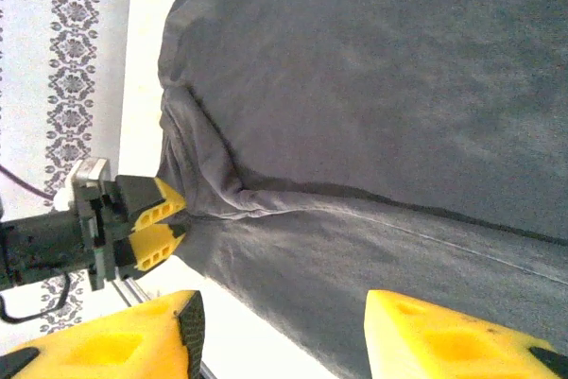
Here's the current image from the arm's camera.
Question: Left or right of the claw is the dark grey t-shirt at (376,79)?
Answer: right

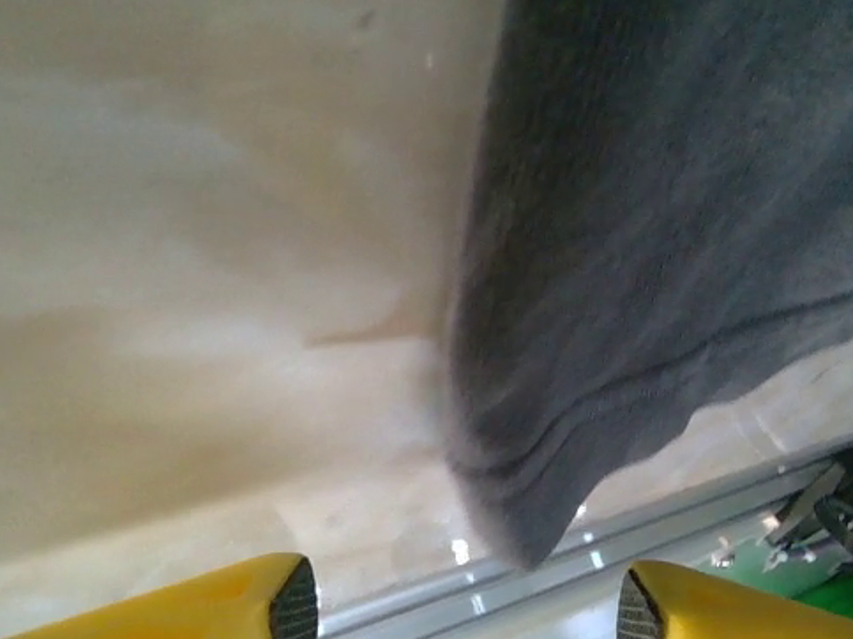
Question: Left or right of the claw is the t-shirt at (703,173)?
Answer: right

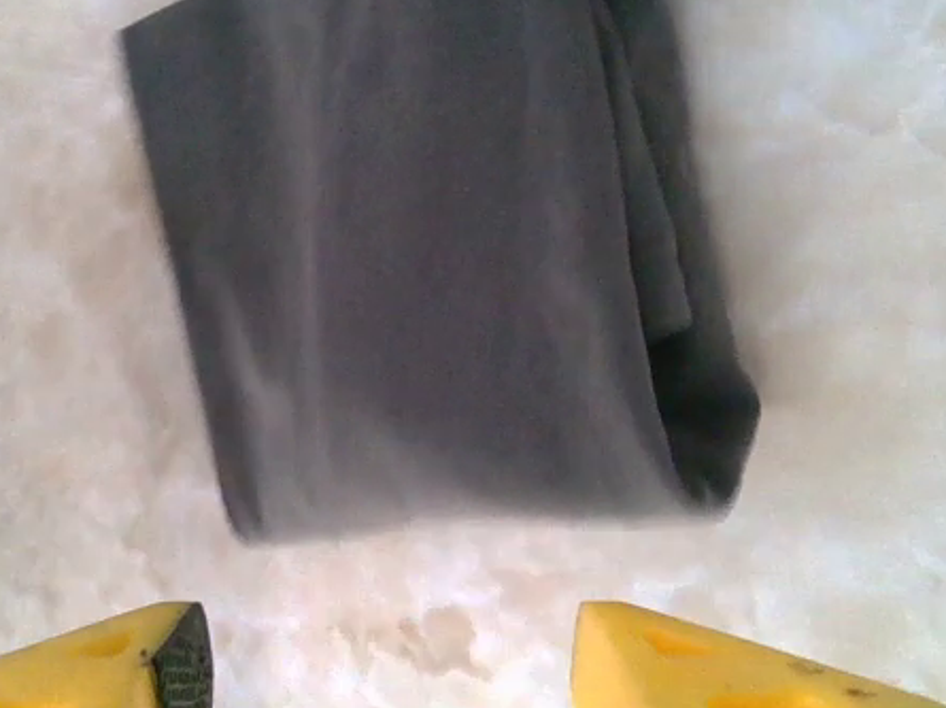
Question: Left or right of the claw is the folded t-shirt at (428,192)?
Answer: right

